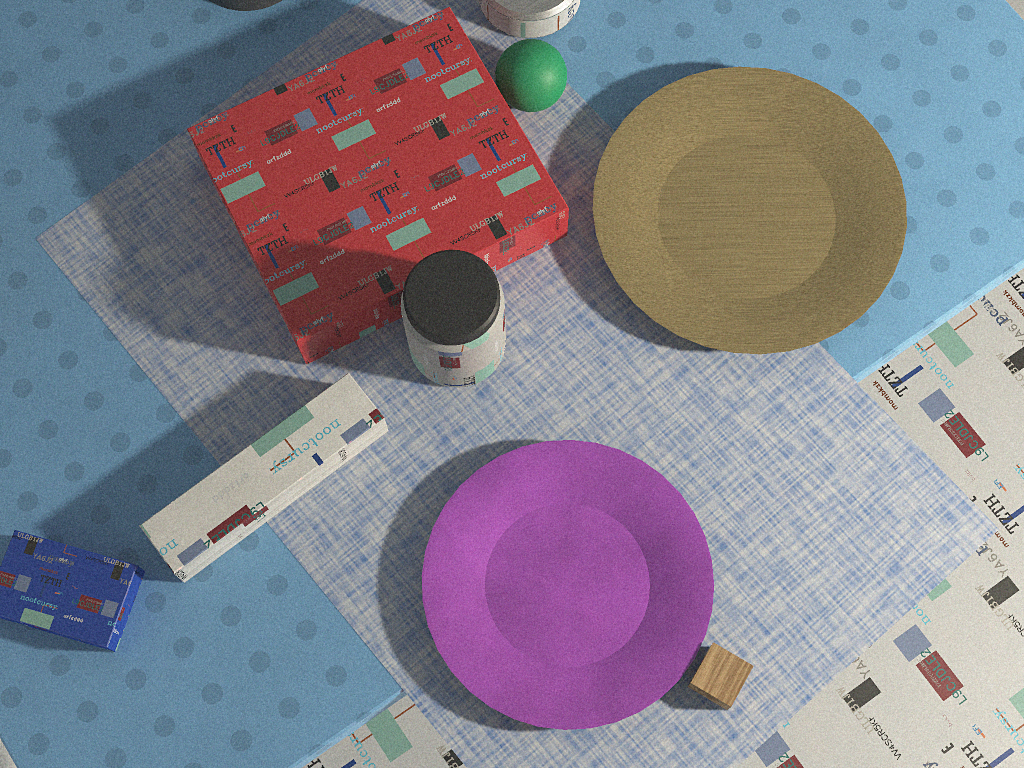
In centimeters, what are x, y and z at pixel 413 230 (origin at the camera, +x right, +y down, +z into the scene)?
(-7.3, -11.4, 113.4)

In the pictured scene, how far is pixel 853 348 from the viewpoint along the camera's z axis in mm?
1159

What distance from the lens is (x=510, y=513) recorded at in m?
1.115

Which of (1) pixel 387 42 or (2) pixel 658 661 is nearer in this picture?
(2) pixel 658 661

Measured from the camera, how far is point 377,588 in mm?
1105

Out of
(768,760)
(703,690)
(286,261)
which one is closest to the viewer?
(703,690)

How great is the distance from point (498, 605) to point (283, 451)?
19.0 cm

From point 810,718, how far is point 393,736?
47.1 cm

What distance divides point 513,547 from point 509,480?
0.049m

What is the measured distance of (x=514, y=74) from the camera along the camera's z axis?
1.176 metres

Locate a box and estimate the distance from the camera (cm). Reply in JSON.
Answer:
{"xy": [377, 179], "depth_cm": 114.7}

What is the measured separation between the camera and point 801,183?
47.11 inches

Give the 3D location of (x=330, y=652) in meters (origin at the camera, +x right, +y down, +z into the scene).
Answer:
(-0.130, 0.192, 1.092)

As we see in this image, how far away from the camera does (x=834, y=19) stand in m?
1.246

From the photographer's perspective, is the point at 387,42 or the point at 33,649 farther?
the point at 387,42

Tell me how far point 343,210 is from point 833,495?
0.420 metres

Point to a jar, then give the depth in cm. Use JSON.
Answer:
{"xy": [454, 318], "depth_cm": 105.6}

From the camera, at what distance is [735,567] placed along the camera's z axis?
1.108 metres

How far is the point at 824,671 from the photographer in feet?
3.558
